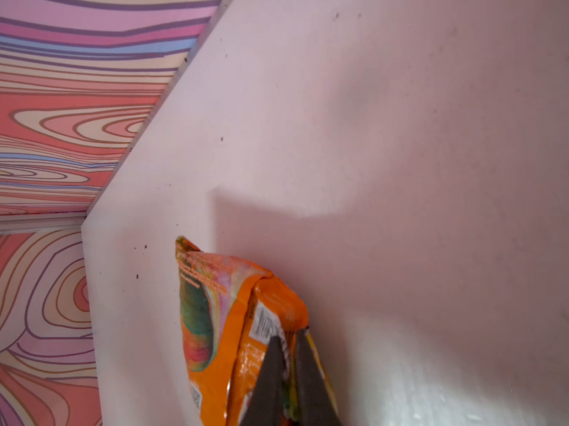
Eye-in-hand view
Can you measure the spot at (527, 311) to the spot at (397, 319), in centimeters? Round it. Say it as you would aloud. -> four centimetres
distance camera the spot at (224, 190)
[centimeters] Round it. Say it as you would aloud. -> seventeen centimetres
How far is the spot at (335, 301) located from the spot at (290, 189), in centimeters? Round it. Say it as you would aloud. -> six centimetres
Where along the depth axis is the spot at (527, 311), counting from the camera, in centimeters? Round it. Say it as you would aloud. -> seven centimetres
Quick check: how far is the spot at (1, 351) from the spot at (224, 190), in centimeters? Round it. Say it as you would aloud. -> seventy-four centimetres
